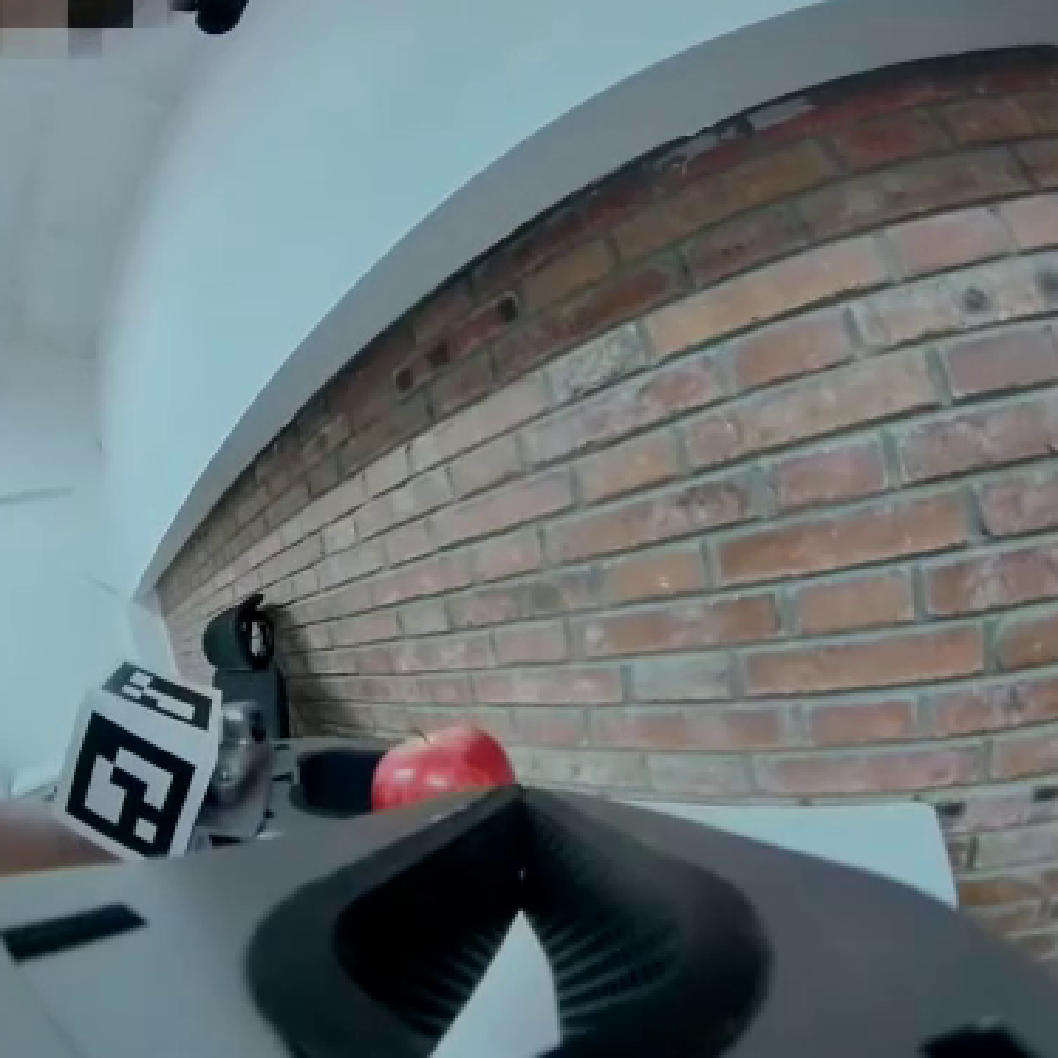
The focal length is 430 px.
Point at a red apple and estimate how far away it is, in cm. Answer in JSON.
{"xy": [454, 762], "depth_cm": 21.1}
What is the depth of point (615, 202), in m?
0.358
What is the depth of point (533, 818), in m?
0.100
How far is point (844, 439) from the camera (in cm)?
31.5
